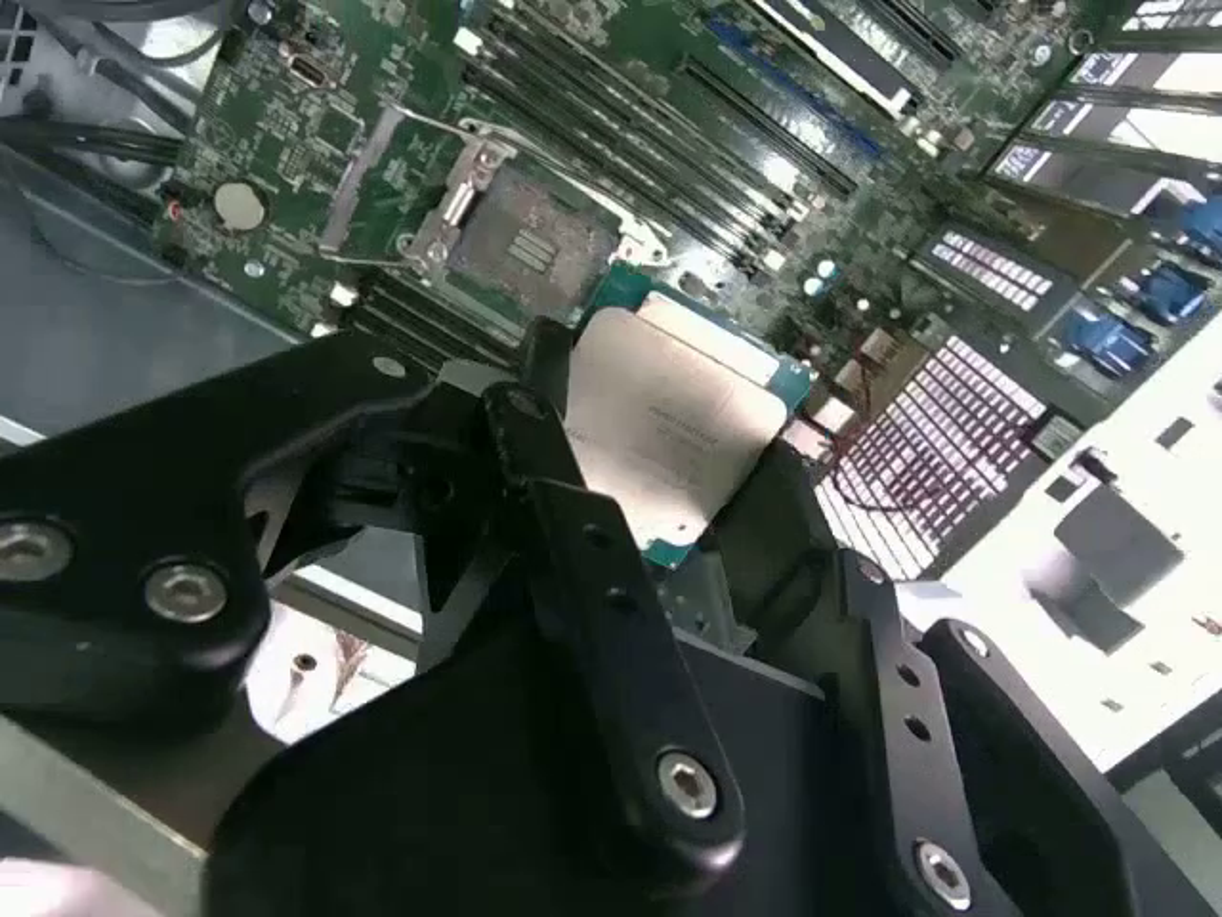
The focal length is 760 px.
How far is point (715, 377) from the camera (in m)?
0.141
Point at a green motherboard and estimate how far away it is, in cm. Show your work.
Pixel: (426, 172)
Endpoints: (170, 182), (974, 182)
Size in pixels = 974 - 170 = 804 px
Real size ≈ 31.7 cm
Depth = focal length * real size / size in pixels = 760 * 31.7 / 804 = 30.0 cm
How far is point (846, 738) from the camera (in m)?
0.085
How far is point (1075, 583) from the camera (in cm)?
44.0
